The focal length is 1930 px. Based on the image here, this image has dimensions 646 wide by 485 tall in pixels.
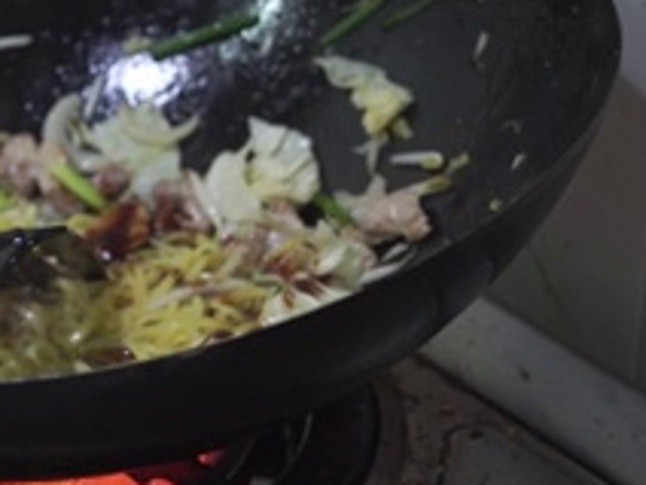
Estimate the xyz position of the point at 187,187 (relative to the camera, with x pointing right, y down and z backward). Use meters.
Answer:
(-0.07, -0.03, -0.93)

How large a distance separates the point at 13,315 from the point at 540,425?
245mm

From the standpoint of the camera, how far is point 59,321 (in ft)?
2.63

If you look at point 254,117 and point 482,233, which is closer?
point 482,233

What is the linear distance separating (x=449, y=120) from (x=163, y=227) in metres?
0.14

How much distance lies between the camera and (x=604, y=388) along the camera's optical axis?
2.85ft

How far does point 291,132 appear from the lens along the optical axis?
3.06ft

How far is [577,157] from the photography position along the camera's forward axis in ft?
2.33

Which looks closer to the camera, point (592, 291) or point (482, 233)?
point (482, 233)

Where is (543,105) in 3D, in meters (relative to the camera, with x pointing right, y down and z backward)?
(0.09, -0.06, -0.82)

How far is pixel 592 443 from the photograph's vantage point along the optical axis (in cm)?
86

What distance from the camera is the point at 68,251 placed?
82 centimetres

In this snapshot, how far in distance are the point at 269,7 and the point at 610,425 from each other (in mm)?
262

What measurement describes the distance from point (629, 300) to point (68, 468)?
1.12ft

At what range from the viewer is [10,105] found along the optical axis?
38.2 inches

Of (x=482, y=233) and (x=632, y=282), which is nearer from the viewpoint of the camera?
(x=482, y=233)

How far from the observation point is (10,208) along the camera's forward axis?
2.99 feet

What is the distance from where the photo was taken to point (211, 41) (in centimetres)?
95

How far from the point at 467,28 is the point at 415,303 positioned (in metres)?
0.25

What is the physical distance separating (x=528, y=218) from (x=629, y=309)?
0.21 m

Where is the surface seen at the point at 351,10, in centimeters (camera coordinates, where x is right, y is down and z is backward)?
(1, -11, -92)
